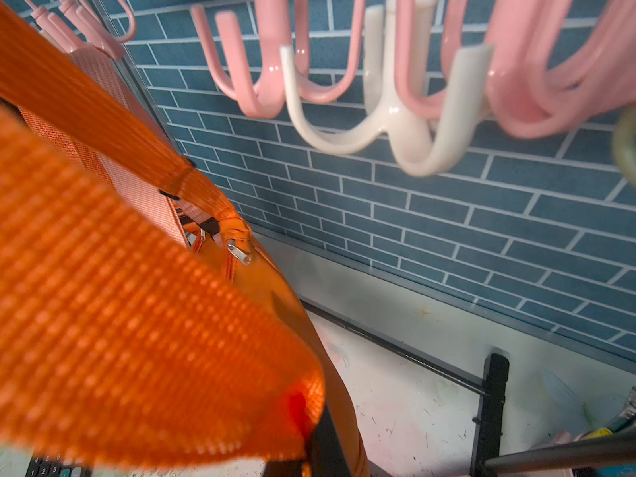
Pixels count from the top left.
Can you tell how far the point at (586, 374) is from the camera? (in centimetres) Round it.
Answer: I'd say 46 centimetres.
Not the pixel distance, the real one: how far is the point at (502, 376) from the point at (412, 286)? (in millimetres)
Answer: Straight line: 206 millimetres.
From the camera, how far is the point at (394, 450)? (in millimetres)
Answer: It's 413 millimetres away.
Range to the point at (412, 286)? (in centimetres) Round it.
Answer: I'd say 60 centimetres.
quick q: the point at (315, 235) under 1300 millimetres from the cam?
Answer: yes
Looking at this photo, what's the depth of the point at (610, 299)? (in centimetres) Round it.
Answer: 41 centimetres from the camera.
